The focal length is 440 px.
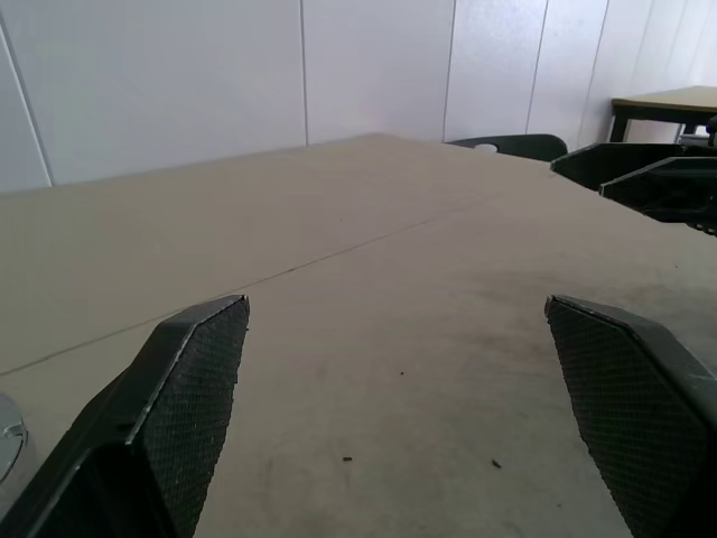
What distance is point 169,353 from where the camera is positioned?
0.070 m

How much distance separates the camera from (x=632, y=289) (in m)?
0.290

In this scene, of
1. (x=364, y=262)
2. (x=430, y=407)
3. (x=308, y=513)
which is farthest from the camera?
(x=364, y=262)

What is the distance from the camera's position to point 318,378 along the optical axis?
0.695 ft

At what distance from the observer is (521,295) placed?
11.18 inches

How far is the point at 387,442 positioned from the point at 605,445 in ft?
0.358

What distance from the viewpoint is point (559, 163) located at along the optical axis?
22.3 cm

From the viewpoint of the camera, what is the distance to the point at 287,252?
0.350 metres

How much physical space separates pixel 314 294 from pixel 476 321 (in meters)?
0.103

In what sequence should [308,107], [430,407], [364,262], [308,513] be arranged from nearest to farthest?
[308,513] → [430,407] → [364,262] → [308,107]

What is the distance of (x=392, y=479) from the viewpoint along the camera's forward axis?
161 mm

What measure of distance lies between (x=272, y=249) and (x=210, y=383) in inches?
11.11

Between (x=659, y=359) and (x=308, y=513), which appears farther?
(x=308, y=513)

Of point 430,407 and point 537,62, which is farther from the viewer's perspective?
point 537,62

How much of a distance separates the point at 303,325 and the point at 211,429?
173 millimetres

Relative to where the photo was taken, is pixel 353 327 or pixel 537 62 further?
pixel 537 62

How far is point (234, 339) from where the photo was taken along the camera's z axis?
9.5 cm

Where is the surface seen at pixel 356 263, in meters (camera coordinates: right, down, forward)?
(0.000, -0.007, 0.330)

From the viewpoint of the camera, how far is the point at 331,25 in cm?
73.1

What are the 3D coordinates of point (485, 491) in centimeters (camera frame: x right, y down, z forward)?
(4.6, 7.7, 15.5)

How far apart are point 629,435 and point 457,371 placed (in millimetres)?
144

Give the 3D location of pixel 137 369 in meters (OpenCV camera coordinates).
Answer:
(-0.034, 0.015, 0.067)
